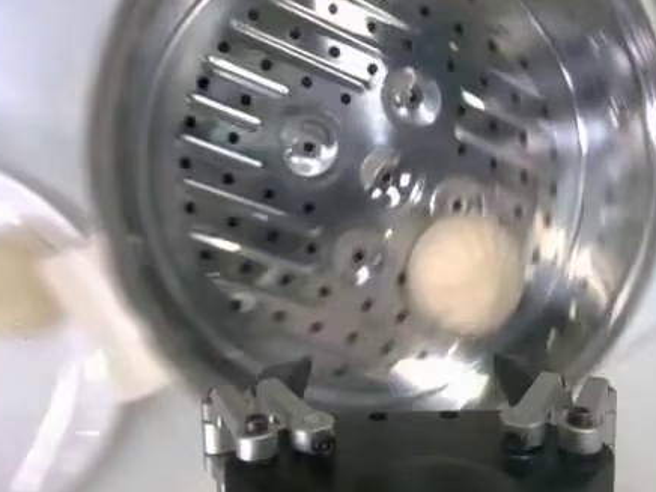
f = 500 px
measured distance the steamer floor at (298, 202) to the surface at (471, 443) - 7.6 inches.
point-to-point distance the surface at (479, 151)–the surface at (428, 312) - 4.4 inches.
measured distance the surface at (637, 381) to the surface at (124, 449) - 21.3 inches.
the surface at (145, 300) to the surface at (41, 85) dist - 10.6 inches.
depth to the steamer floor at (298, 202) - 12.1 inches.
